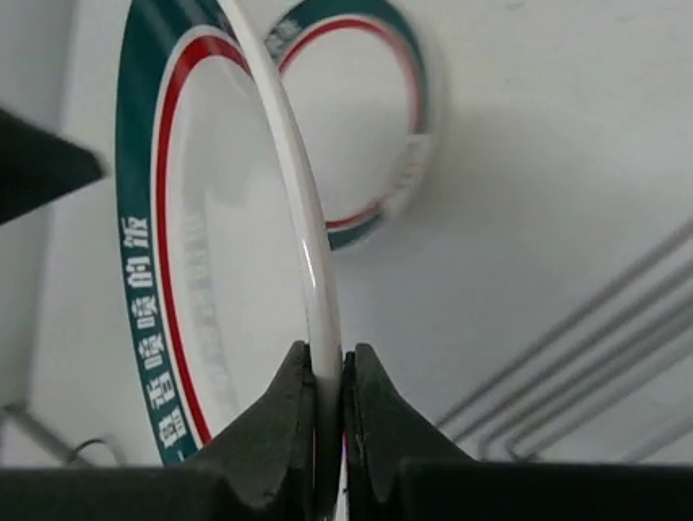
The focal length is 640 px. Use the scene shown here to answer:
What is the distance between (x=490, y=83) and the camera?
1.344ft

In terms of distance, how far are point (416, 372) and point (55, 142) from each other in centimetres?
26.9

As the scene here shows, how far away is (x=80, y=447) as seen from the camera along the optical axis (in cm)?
71.1

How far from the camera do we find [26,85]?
81.3cm

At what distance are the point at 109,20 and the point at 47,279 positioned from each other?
317 mm

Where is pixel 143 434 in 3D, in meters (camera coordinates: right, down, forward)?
(-0.205, 0.175, 0.638)

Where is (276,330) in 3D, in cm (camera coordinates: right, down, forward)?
(-2.2, 2.2, 20.4)

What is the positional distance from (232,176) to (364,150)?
24.5cm

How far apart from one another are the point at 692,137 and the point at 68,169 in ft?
1.045

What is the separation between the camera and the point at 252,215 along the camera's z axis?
21.2 centimetres

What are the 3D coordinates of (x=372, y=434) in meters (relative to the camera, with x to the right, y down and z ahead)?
(0.004, 0.025, 0.091)

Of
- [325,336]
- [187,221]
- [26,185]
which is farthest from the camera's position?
[26,185]

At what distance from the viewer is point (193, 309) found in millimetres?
260

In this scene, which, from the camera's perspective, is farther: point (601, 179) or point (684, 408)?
point (601, 179)

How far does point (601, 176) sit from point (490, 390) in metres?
0.147

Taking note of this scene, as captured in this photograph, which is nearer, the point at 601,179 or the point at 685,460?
the point at 685,460

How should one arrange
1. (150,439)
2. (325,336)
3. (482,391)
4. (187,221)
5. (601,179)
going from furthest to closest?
(150,439), (482,391), (601,179), (187,221), (325,336)

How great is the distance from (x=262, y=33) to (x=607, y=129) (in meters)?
0.306

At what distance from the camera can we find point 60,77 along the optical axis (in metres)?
0.842

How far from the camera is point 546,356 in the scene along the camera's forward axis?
385 millimetres

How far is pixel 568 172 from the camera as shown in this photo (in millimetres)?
378

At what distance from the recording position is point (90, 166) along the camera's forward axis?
0.301 m

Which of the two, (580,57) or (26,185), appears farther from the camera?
(580,57)
